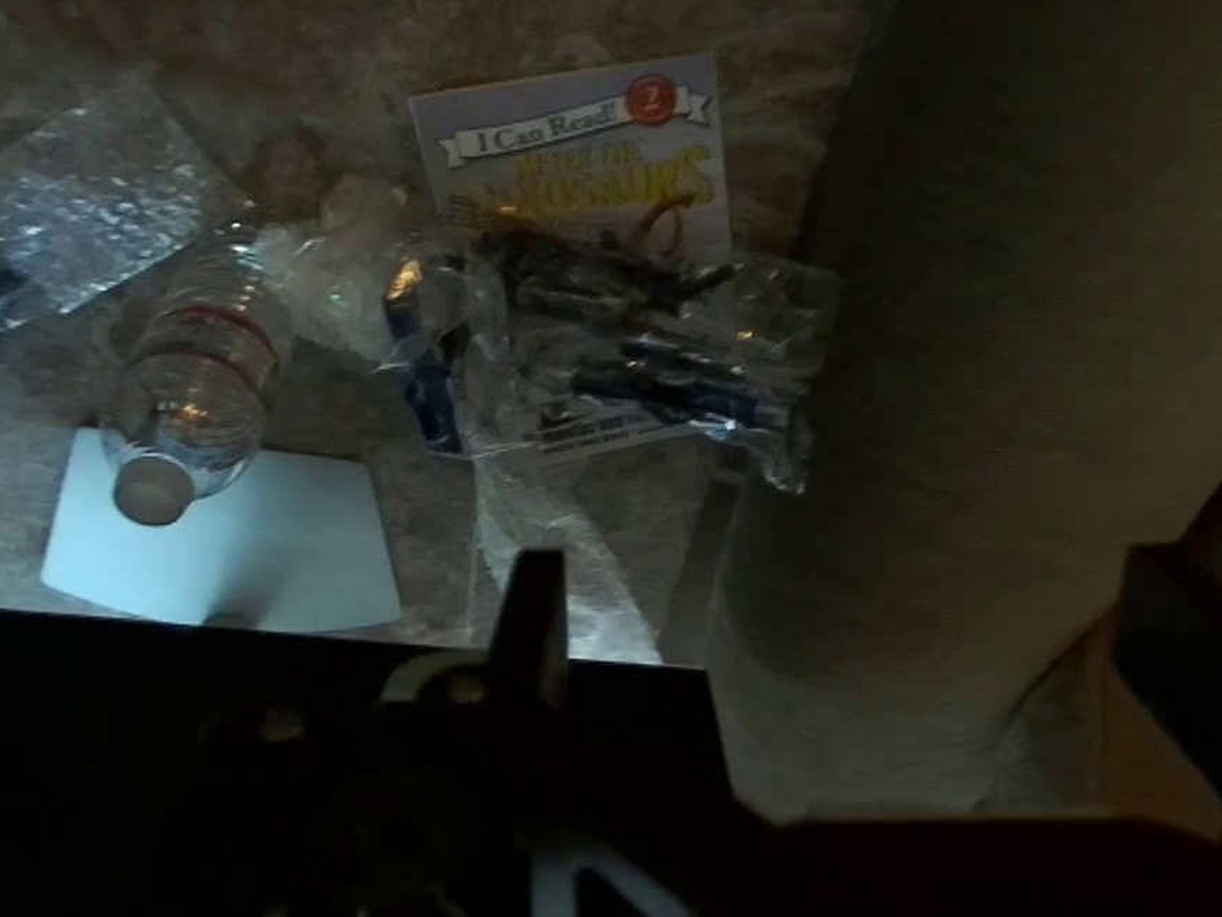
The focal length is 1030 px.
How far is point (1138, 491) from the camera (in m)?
0.51
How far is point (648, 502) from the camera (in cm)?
69.4
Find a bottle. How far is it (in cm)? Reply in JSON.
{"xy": [214, 348], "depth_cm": 45.2}
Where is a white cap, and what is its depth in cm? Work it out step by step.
Position in the image: (151, 492)
Edge pixels: (125, 464), (177, 516)
Size in the image = √((177 − 125)² + (516 − 464)²) = 74 px
Physical size ≈ 2.8 cm
Depth = focal length × physical size ÷ size in the image = 1030 × 2.8 ÷ 74 = 39.0 cm
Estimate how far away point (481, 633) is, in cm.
75.3
